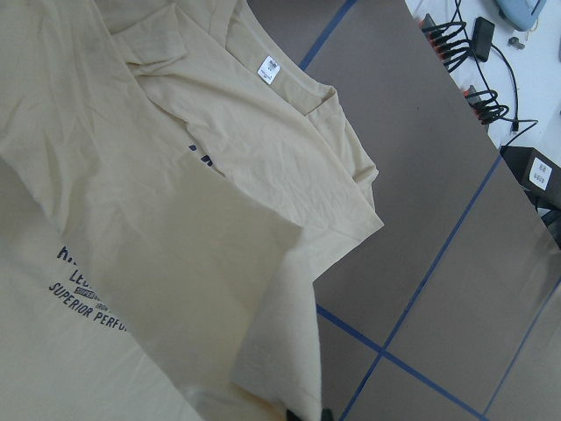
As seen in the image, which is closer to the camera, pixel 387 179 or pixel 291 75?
pixel 291 75

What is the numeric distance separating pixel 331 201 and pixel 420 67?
0.24 metres

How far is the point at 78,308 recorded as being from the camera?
406mm

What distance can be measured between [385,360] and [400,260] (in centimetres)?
17.0

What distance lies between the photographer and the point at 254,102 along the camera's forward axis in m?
0.46

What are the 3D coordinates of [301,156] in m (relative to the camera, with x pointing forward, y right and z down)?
(0.503, 0.025, -0.070)

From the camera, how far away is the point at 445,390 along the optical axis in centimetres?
77.5

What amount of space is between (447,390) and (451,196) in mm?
382

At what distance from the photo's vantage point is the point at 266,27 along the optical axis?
453mm

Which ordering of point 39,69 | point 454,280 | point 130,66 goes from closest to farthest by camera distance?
1. point 39,69
2. point 130,66
3. point 454,280

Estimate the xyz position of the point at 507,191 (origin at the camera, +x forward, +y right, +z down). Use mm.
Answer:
(752, 419, -39)

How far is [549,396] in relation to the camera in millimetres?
1023

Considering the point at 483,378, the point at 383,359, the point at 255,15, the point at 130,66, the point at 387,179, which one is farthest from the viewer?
the point at 483,378

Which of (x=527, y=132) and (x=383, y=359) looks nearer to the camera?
(x=383, y=359)

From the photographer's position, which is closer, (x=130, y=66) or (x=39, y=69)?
(x=39, y=69)

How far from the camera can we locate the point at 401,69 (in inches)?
22.30

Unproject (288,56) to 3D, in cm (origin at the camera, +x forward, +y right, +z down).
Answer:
(47.4, 0.9, -18.2)

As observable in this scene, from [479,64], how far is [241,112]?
55.9cm

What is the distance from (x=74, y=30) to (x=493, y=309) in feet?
2.72

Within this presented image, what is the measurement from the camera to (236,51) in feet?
1.45

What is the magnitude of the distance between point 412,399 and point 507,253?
334 mm

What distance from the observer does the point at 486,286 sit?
0.78 m

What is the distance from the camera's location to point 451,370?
77.1 cm
